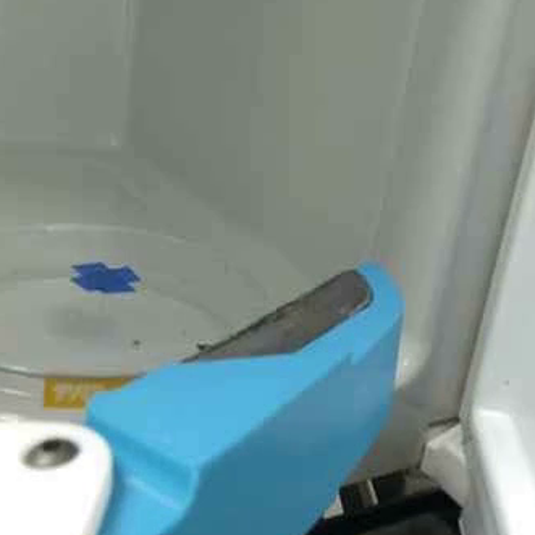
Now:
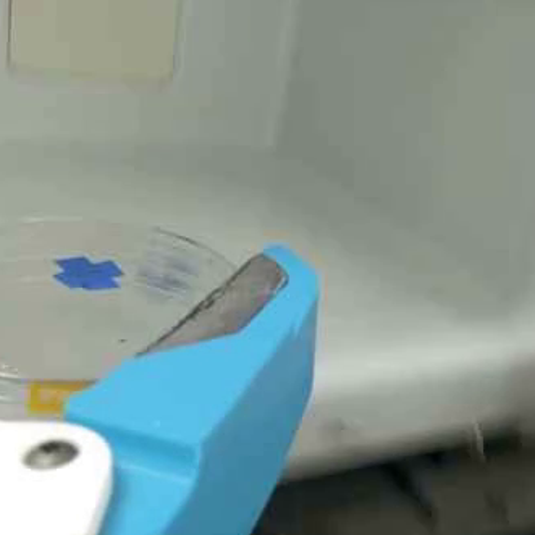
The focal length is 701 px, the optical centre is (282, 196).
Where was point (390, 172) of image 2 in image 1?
[234, 164]
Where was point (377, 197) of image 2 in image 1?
[222, 198]
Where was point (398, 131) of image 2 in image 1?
[242, 113]
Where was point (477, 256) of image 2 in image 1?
[327, 262]
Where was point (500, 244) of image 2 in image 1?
[351, 245]
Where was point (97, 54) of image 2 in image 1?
out of view
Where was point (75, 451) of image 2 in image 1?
on the gripper
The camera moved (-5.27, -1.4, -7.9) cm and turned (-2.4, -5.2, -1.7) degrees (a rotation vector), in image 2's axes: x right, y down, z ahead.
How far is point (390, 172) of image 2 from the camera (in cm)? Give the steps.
In image 1: (234, 164)
Lens distortion: small
Without the rotation = (234, 164) rotated by (2.4, 5.2, 1.7) degrees = (299, 134)
Parallax in x = 299 - 390 = -91 px
Pixels from centre = 299 - 282 = 17 px
Depth = (focal length × move right - pixels from centre × move ahead) / parallax = (701 × (-5.27) - 17 × (-7.9)) / (-91) = (-3694.27 - (-134.3)) / (-91) = -3559.97 / (-91) = 39.1 cm
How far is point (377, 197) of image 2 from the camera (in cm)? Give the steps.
In image 1: (222, 198)
Lens distortion: small
Without the rotation = (222, 198) rotated by (2.4, 5.2, 1.7) degrees = (286, 168)
Parallax in x = 286 - 377 = -91 px
Pixels from centre = 286 - 282 = 4 px
Depth = (focal length × move right - pixels from centre × move ahead) / parallax = (701 × (-5.27) - 4 × (-7.9)) / (-91) = (-3694.27 - (-31.6)) / (-91) = -3662.67 / (-91) = 40.2 cm
